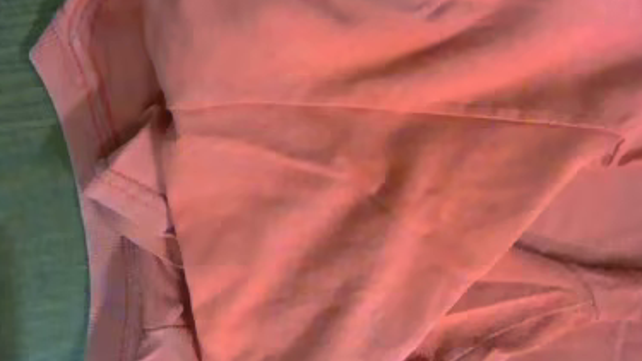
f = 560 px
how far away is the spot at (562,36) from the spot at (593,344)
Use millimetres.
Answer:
145 millimetres
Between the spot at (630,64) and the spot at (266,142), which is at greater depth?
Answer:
The spot at (630,64)
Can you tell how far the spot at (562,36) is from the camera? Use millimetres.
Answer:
251 millimetres
